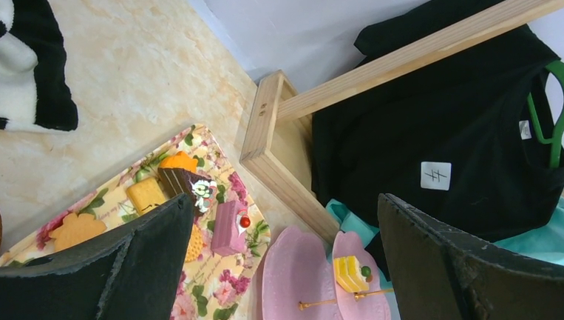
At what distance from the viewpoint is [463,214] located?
0.543 meters

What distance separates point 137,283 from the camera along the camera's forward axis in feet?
0.309

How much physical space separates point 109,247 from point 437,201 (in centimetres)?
58.1

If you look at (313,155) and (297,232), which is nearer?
(297,232)

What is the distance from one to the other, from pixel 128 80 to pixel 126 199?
15.0cm

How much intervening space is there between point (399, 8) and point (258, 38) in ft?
0.867

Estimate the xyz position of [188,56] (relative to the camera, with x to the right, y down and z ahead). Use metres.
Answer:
(-0.146, -0.162, 0.501)

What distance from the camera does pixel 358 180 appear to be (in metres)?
0.675

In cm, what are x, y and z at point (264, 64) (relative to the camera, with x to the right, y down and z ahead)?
(-3.7, -19.7, 66.3)

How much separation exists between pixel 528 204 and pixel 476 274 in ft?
1.813

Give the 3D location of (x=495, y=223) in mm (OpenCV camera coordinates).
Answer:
(352, 104, 519)

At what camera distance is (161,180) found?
1.215 feet

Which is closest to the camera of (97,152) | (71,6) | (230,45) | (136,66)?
(97,152)

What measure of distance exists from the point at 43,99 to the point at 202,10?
1.236 ft

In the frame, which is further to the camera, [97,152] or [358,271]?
[358,271]

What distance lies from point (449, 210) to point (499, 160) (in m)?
0.113

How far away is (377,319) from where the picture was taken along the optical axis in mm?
518

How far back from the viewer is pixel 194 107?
0.473 m

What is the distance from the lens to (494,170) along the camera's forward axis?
20.55 inches

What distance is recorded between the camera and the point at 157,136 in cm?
39.6

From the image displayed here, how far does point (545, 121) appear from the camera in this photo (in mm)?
500

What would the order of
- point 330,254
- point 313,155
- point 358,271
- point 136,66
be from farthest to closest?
point 313,155
point 330,254
point 358,271
point 136,66

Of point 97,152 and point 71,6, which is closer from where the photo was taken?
point 97,152
